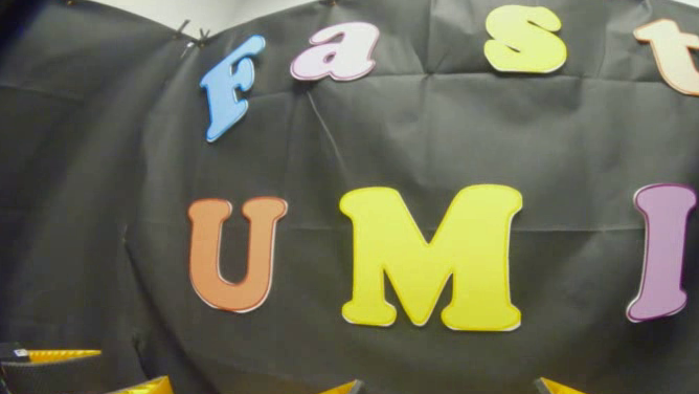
From the camera's point of view, is the point at (226,280) or the point at (454,280) farther away?
Options: the point at (454,280) | the point at (226,280)
the point at (226,280)
Are the camera and the point at (512,276) separated by more than 10 in?
Options: Yes | No
Yes
Which is more close to camera, the point at (479,97) or the point at (585,356)?
Options: the point at (585,356) | the point at (479,97)
the point at (585,356)
Depth of the point at (334,226) from the viewer?
Options: 27.1 in | 44.7 in
27.1 in
How much is the distance from the point at (334,226) to the point at (479,97)?
Options: 9.9 in | 16.9 in | 5.8 in
16.9 in
The point at (585,356) and the point at (626,67): distance?
Options: 16.9 in | 9.6 in | 29.7 in | 5.5 in
29.7 in
What's the distance to the point at (626,67) from the camera position?
Options: 9.7 in | 21.0 in | 2.1 in | 4.5 in
21.0 in
